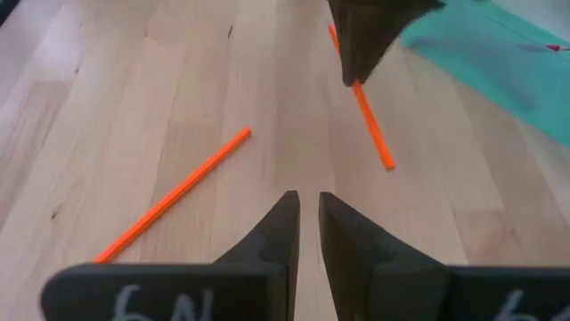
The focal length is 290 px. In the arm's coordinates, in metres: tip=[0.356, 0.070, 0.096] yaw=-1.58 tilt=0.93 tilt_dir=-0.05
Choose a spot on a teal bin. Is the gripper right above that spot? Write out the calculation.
Teal bin: pixel (487, 45)
Spot straight below the gripper: (292, 270)
Offset right in the image ≈ 0.194 m
Offset up in the image ≈ 0.207 m
Image right, in the arm's axes = (cos(yaw), sin(yaw)) = (cos(-1.58), sin(-1.58)) = (-0.009, -1.000)
Image up, in the arm's axes = (-sin(yaw), cos(yaw)) = (1.000, -0.009)
Move = offset right × image right + offset up × image up = 0.194 × (-0.009, -1.000) + 0.207 × (1.000, -0.009) = (0.205, -0.196) m
Goal = tip + move = (0.356, 0.070) + (0.205, -0.196) = (0.561, -0.126) m
Distance to move = √(0.205² + (-0.196)²) = 0.284 m
Lined up (within 0.02 m)? 0.284 ≥ 0.02, so no
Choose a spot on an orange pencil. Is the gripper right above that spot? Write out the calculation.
Orange pencil: pixel (157, 210)
Spot straight below the gripper: (292, 270)
Offset right in the image ≈ -0.097 m
Offset up in the image ≈ 0.037 m
Image right, in the arm's axes = (cos(yaw), sin(yaw)) = (cos(-1.58), sin(-1.58)) = (-0.009, -1.000)
Image up, in the arm's axes = (-sin(yaw), cos(yaw)) = (1.000, -0.009)
Move = offset right × image right + offset up × image up = -0.097 × (-0.009, -1.000) + 0.037 × (1.000, -0.009) = (0.038, 0.097) m
Goal = tip + move = (0.356, 0.070) + (0.038, 0.097) = (0.394, 0.167) m
Distance to move = √(0.038² + 0.097²) = 0.104 m
Lined up (within 0.02 m)? 0.104 ≥ 0.02, so no
